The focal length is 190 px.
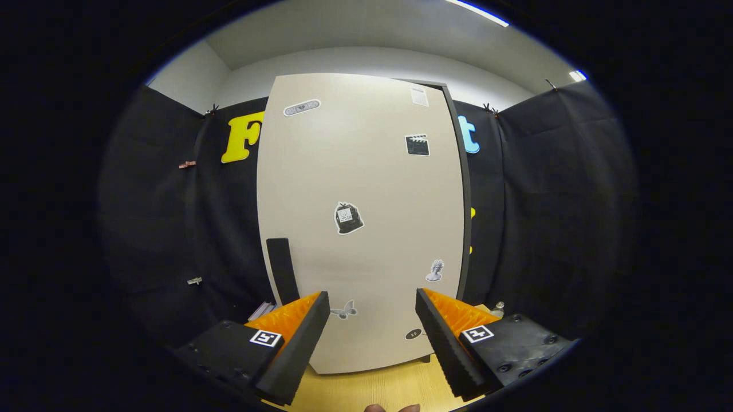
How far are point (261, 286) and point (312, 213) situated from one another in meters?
0.833

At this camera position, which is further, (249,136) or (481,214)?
(481,214)

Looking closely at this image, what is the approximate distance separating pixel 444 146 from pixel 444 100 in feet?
0.516

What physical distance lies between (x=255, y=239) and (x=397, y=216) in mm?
789

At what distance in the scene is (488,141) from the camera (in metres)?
1.042

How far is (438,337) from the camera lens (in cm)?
8.5

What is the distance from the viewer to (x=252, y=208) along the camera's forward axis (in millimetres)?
790

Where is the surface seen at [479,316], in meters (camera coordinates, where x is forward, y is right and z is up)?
(0.087, 0.068, -0.074)

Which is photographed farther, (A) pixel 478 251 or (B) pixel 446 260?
(A) pixel 478 251

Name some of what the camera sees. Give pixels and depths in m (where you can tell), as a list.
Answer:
- wooden floor (378, 388)
- dark handle (282, 269)
- shoe cabinet door (361, 218): 0.306 m

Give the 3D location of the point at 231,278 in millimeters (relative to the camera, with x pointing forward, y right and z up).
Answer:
(763, -770, -410)

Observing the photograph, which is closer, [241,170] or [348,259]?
[348,259]

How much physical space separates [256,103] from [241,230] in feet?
2.818

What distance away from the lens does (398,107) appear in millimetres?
320

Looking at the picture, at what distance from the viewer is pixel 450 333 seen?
7.7 cm

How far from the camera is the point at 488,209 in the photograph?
1.067 metres

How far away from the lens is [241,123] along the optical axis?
2.500 feet

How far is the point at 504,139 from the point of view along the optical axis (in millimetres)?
1022
